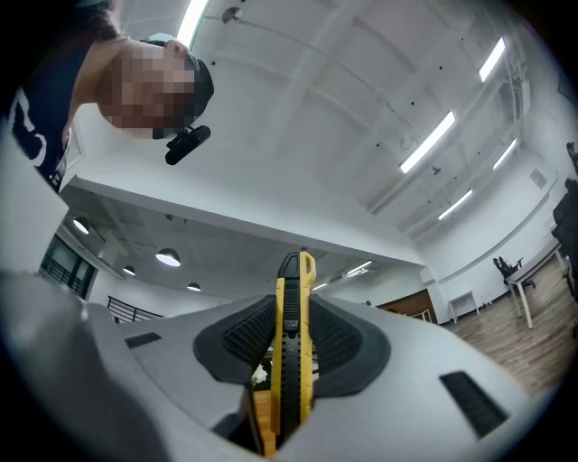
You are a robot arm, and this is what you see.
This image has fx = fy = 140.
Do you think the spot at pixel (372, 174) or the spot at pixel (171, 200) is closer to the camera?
Looks like the spot at pixel (171, 200).
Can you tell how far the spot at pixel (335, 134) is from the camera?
Depth: 6.9 ft.
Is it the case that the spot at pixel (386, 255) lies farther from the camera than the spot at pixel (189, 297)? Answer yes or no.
No.
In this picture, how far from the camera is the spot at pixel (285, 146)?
7.5 ft, roughly.
